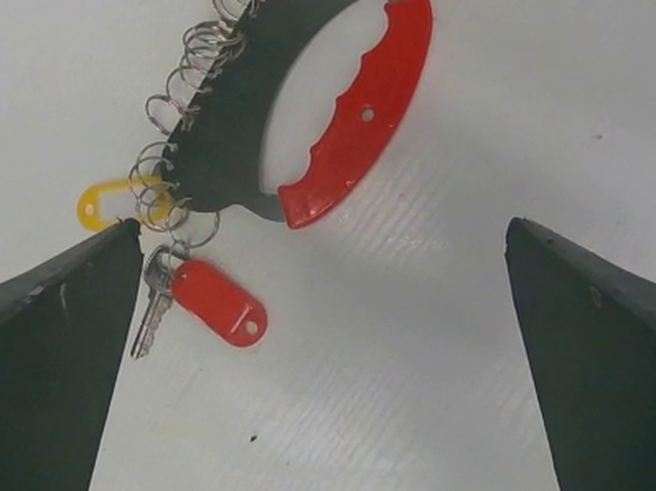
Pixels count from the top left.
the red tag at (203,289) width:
2.2 cm
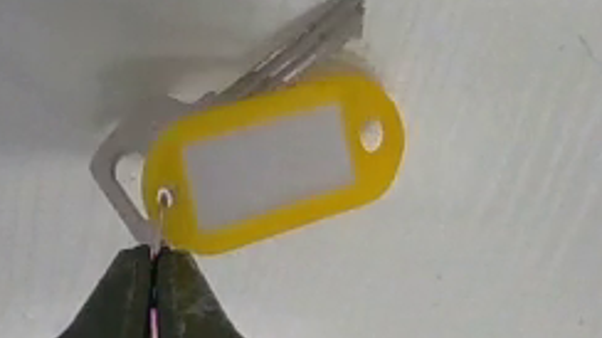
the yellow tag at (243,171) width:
2.3 cm
